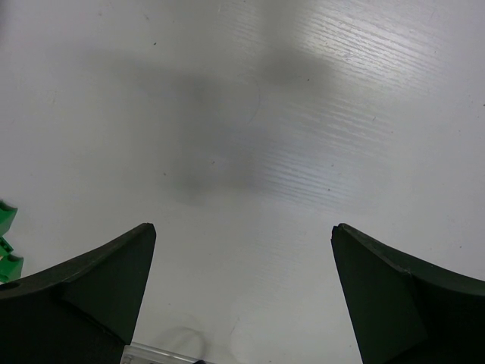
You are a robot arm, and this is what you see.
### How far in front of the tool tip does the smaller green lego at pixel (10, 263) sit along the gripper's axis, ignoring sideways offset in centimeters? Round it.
Approximately 6 cm.

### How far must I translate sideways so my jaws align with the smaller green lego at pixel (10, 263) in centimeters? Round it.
Left 23 cm.

